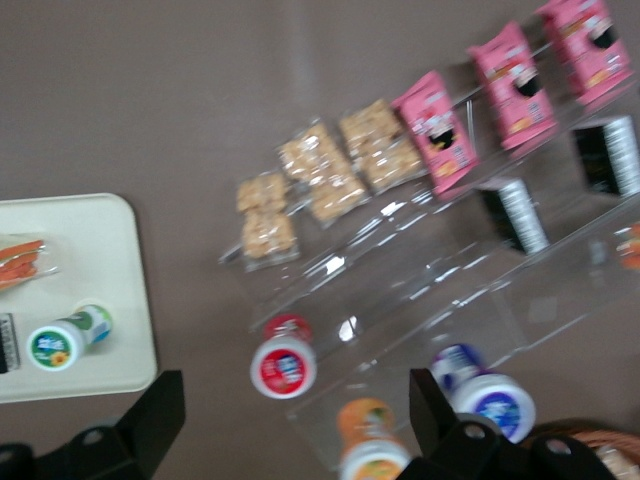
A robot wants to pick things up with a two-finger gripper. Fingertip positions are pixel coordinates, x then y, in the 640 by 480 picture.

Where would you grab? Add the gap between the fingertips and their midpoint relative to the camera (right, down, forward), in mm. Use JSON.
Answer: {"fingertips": [[48, 313], [87, 364]], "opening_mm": 73, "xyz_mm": [-299, 115, 445]}

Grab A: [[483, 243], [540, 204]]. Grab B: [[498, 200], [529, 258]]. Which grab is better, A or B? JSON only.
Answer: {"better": "A", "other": "too_narrow"}

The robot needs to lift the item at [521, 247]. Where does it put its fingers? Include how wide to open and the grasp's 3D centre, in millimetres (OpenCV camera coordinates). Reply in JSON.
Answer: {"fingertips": [[481, 241], [539, 202]], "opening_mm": 72, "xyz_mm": [190, -19, 392]}

